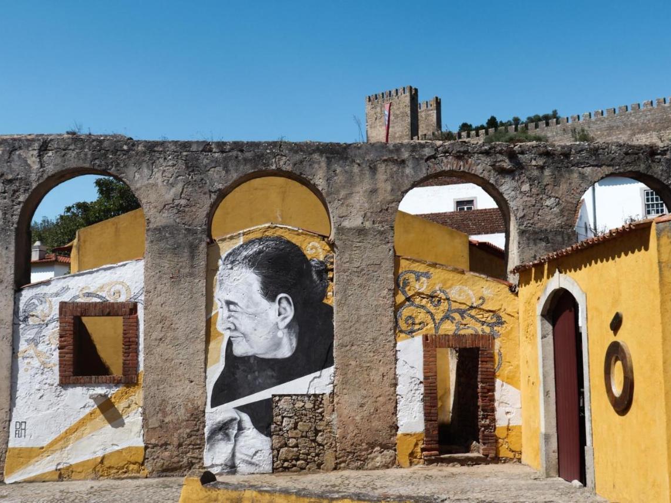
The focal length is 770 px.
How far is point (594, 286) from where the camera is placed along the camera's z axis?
8.86 m

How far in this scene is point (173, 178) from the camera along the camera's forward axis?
37.5 ft

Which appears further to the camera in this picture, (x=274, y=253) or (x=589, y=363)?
(x=274, y=253)

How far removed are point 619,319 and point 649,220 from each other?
1285 mm

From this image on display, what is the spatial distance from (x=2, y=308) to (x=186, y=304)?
2.65 metres

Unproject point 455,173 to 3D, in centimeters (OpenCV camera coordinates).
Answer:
(185, -120, 1178)

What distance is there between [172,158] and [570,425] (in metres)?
6.74

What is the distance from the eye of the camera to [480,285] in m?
11.7

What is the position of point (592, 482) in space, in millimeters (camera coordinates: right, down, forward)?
(2989, 2680, 8917)

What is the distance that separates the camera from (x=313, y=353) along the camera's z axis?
11322 millimetres

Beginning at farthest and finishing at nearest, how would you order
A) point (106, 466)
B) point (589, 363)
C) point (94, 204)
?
point (94, 204) > point (106, 466) > point (589, 363)

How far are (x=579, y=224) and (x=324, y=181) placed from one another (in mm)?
18506

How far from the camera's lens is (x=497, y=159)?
38.6 ft

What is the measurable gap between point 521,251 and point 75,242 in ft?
30.8

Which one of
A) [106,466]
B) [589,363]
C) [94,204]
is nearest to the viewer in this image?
[589,363]

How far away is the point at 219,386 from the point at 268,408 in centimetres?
78

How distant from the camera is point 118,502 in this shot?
9.43 meters

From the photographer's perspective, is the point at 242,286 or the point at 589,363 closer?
the point at 589,363

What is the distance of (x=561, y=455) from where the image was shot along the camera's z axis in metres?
10.1

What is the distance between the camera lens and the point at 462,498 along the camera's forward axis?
335 inches

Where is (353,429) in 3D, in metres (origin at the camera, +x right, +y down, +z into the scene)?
(0.26, 2.58, 11.11)

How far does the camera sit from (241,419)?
11.2 meters

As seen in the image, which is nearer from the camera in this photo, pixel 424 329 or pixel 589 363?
pixel 589 363
